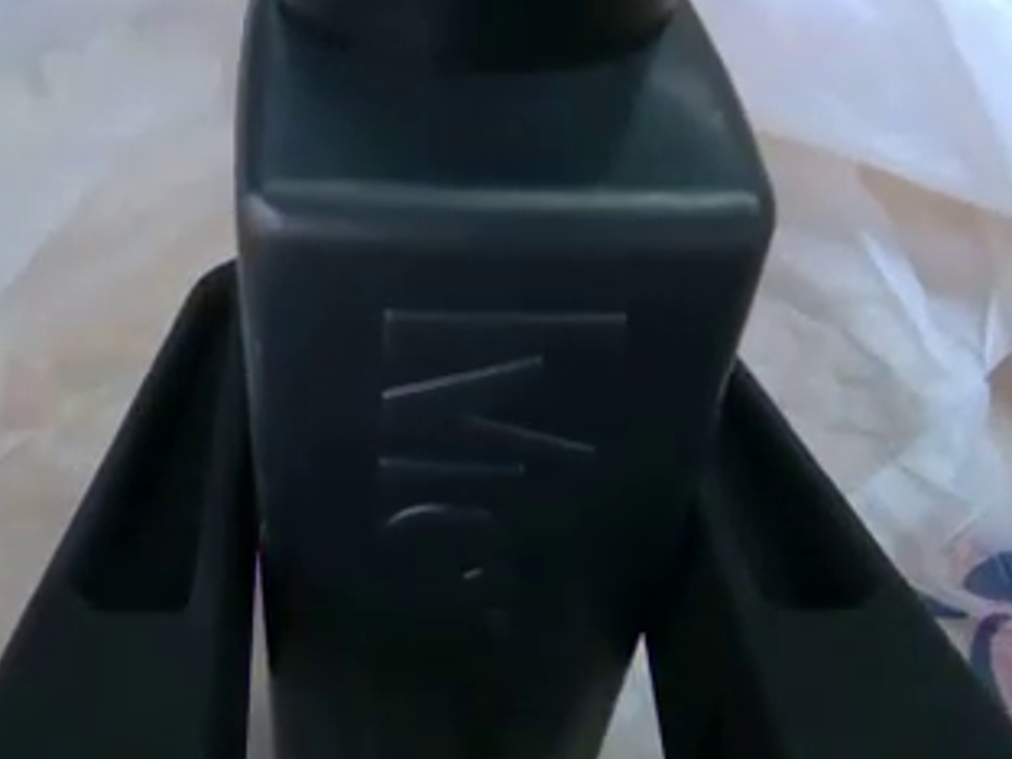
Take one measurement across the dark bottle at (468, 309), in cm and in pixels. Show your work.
Actual size ≈ 3.3 cm
Opposite edges: (244, 309), (747, 309)
Apparent size = 747 - 244 = 503 px
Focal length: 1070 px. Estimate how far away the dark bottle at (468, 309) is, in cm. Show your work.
Distance = focal length * actual size / apparent size = 1070 * 3.3 / 503 = 7.0 cm
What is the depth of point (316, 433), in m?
0.07
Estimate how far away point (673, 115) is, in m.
0.07
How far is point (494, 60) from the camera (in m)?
0.07
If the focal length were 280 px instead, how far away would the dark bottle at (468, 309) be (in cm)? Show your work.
Distance = focal length * actual size / apparent size = 280 * 3.3 / 503 = 1.8 cm
